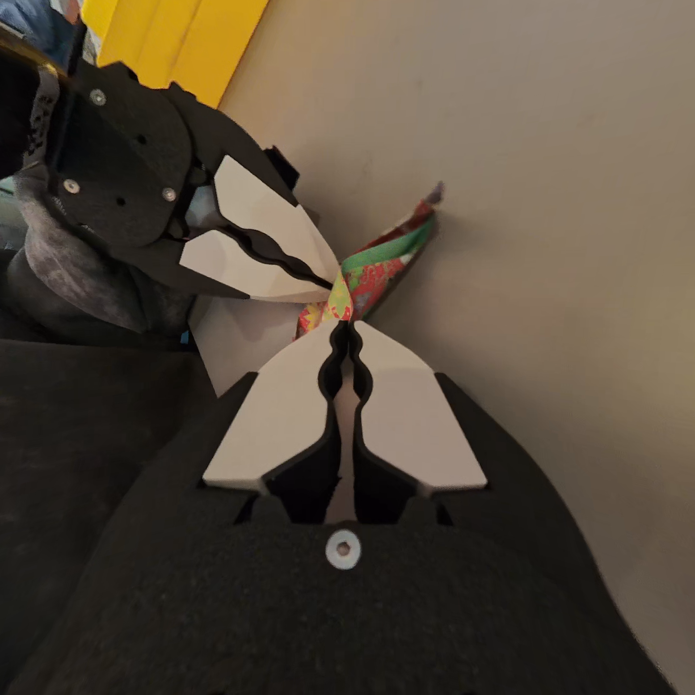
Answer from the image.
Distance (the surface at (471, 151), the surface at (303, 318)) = 0.14 m
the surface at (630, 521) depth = 0.10 m
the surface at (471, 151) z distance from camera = 0.15 m
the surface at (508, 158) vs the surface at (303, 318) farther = The surface at (303, 318)
